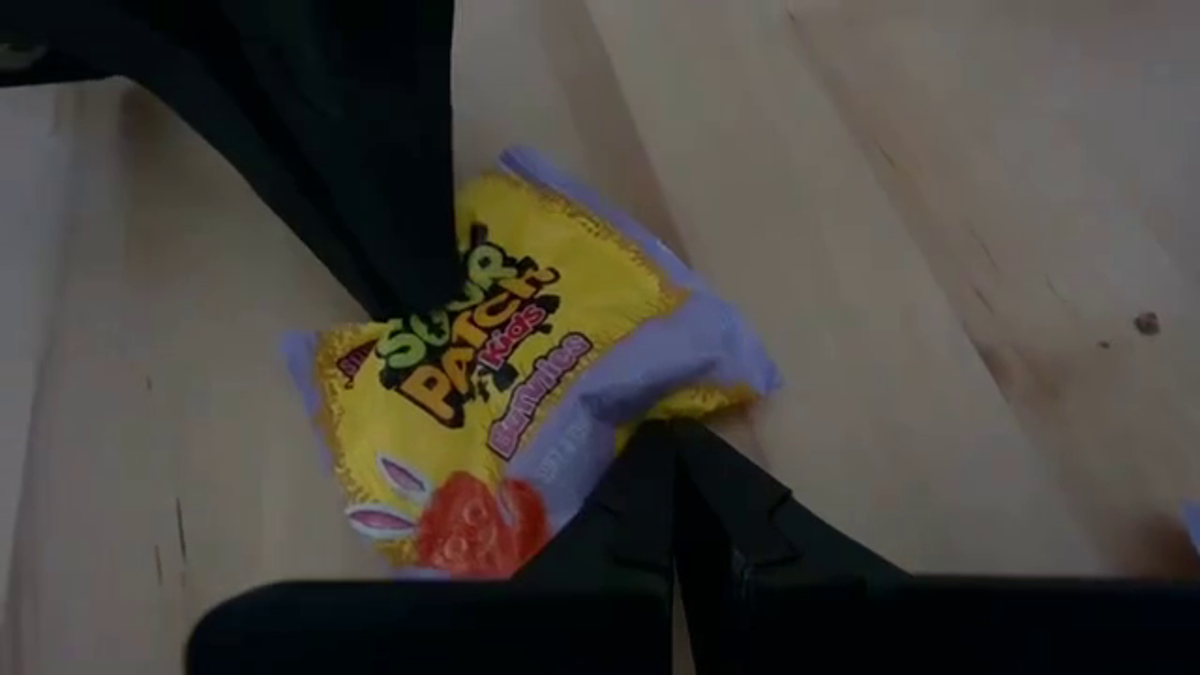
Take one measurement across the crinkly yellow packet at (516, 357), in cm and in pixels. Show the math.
True size ≈ 7.5 cm
Edge pixels: (342, 481), (668, 250)
Size in the image = √((668 − 342)² + (481 − 250)²) = 400 px
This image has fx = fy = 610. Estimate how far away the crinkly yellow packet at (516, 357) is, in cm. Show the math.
Distance = focal length × true size ÷ size in the image = 610 × 7.5 ÷ 400 = 11.4 cm
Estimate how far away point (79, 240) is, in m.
0.138
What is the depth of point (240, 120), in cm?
10.2
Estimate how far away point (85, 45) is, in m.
0.095
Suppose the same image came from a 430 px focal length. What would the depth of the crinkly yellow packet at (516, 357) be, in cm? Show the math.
Distance = focal length × true size ÷ size in the image = 430 × 7.5 ÷ 400 = 8.1 cm
